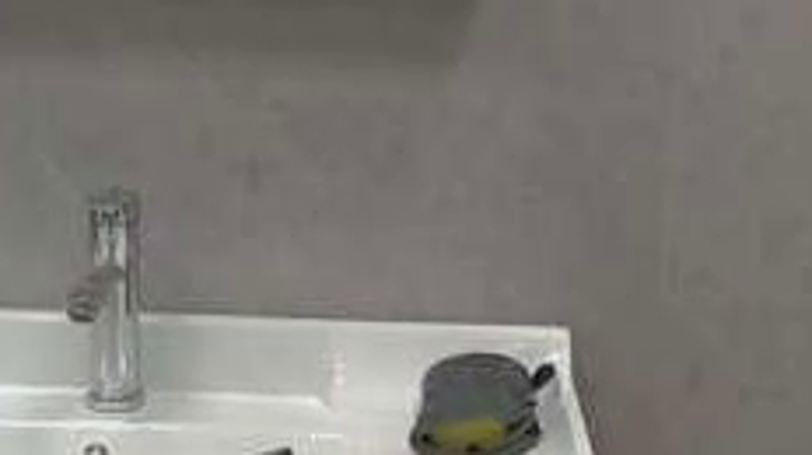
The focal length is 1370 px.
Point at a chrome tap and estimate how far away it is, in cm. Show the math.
Location: (106, 295)
Endpoints: (101, 194), (108, 411)
Size in pixels = √((108 − 101)² + (411 − 194)²) = 217 px
True size ≈ 19.3 cm
Depth = focal length × true size ÷ size in pixels = 1370 × 19.3 ÷ 217 = 121.8 cm
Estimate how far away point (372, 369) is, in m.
1.243
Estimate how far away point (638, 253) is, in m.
1.302
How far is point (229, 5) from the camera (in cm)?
124.8
